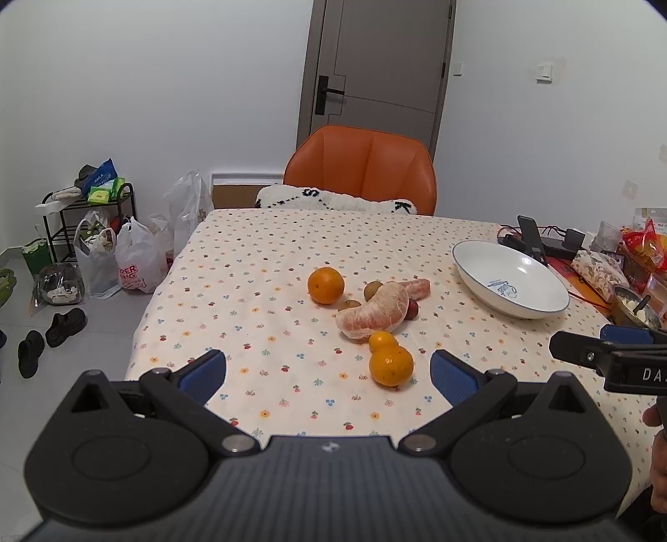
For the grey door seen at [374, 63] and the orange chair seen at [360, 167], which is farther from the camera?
The grey door.
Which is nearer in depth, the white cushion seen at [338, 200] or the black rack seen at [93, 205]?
The white cushion.
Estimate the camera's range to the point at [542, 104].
92.7 centimetres.
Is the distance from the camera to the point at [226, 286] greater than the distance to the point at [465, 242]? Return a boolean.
False
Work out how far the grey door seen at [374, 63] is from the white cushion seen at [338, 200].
119.5 centimetres.
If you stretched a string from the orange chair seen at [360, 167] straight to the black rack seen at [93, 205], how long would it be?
148.8 centimetres.
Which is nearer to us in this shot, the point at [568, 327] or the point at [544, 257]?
The point at [568, 327].
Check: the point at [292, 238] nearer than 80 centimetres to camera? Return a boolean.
True
